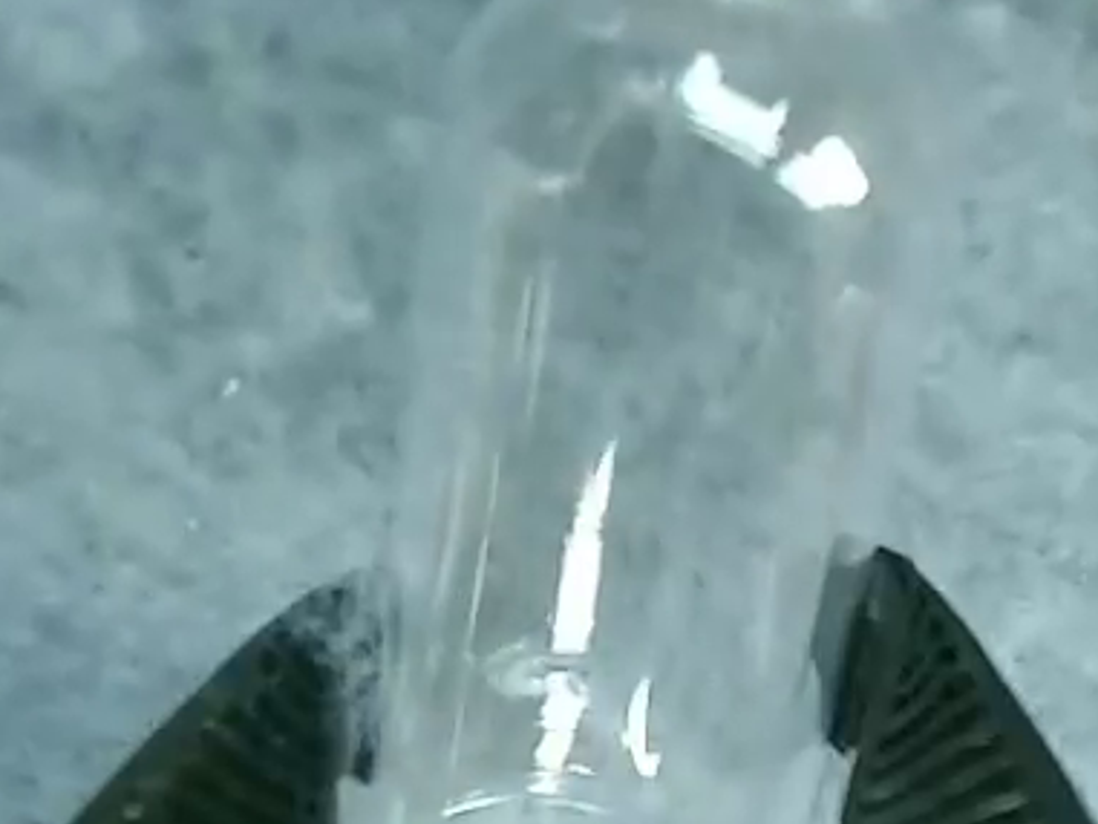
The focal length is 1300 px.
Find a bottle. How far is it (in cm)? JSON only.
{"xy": [667, 157], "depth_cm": 11.6}
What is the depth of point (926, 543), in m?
0.141
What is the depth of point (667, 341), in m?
0.121
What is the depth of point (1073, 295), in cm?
13.1
